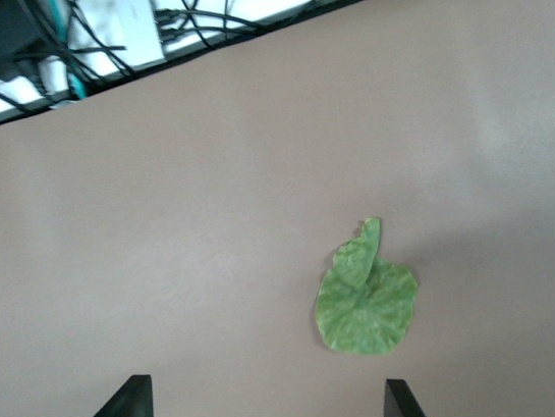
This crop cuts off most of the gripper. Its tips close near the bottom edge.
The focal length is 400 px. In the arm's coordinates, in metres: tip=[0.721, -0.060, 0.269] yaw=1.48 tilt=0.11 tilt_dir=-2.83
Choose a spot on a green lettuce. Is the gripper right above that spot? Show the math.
Green lettuce: at (366, 306)
Where the gripper would land: (296, 307)
Offset right in the picture ≈ 0.076 m
Offset up in the picture ≈ 0.000 m
Picture right, in the arm's axes = (cos(yaw), sin(yaw)) = (cos(1.48), sin(1.48)) = (0.091, 0.996)
Picture up, in the arm's axes = (-sin(yaw), cos(yaw)) = (-0.996, 0.091)
Move = offset right * picture right + offset up * picture up = 0.076 * (0.091, 0.996) + 0.000 * (-0.996, 0.091) = (0.007, 0.076) m
Target = tip + move = (0.721, -0.060) + (0.007, 0.076) = (0.728, 0.016) m
Distance to move = sqrt(0.007^2 + 0.076^2) = 0.076 m
Lined up (within 0.02 m)? 0.076 >= 0.02, so no
